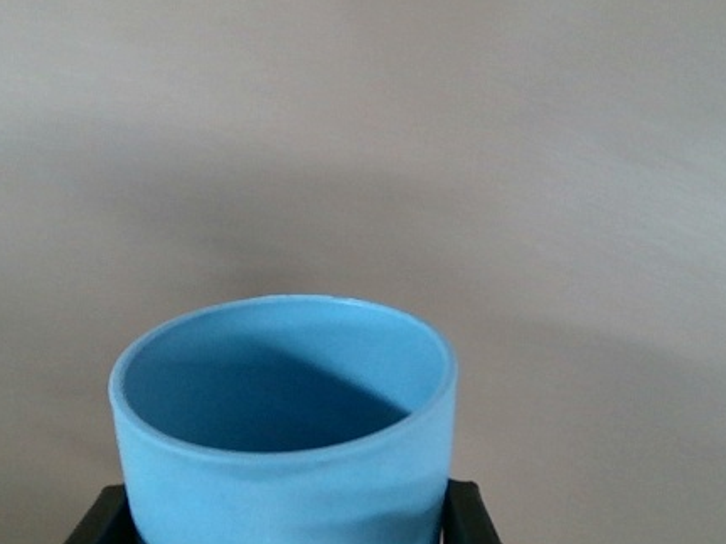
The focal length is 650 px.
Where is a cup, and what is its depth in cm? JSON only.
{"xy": [283, 421], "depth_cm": 18.3}
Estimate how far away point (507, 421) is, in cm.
27.9
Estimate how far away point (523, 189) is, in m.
0.268
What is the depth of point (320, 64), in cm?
27.8
